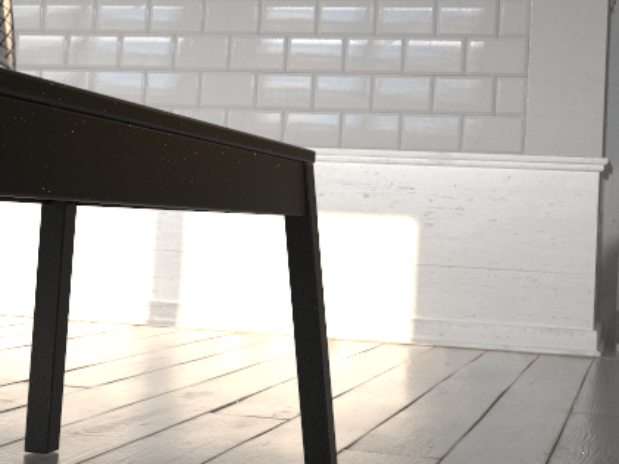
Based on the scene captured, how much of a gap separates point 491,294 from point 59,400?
226 centimetres

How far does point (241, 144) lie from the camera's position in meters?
1.46

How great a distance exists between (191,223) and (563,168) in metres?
1.21

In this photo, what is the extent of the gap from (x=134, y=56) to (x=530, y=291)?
1.49 meters

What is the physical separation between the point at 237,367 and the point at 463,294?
3.57ft

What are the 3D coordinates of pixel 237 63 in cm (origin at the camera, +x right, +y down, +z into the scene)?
(-23, -54, 418)

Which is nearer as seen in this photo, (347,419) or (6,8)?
(6,8)

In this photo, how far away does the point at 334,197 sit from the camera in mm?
4119

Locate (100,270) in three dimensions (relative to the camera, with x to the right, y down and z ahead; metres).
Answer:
(-0.69, 0.13, 4.32)

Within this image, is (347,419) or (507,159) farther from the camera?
(507,159)

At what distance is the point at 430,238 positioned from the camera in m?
4.04

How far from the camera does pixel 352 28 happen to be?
161 inches

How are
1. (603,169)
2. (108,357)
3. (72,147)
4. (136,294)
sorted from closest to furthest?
(72,147)
(108,357)
(603,169)
(136,294)

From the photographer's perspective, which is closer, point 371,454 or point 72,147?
point 72,147

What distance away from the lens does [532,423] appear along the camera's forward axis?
8.10 ft

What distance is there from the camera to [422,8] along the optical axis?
4.03m

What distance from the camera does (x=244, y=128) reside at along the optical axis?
13.7 feet

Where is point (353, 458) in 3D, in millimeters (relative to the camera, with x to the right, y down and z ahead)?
(68, 347, 2008)

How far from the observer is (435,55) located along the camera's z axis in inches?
158

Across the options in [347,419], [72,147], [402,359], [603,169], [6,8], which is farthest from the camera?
[603,169]

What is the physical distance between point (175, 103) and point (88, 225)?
19.9 inches

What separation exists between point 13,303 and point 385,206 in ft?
4.29

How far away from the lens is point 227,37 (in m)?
4.19
